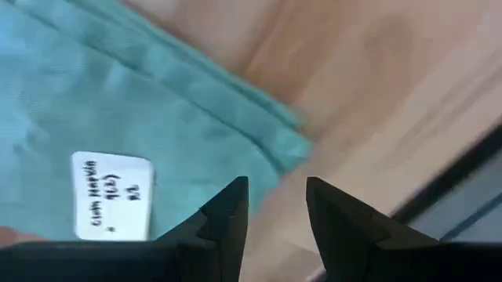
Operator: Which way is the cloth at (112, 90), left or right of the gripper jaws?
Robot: left
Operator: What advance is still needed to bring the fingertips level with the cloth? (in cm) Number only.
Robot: 0.8
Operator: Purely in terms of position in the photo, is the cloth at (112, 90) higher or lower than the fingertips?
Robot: higher
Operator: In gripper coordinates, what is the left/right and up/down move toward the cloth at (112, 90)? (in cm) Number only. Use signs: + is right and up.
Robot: [-6.8, 4.0]
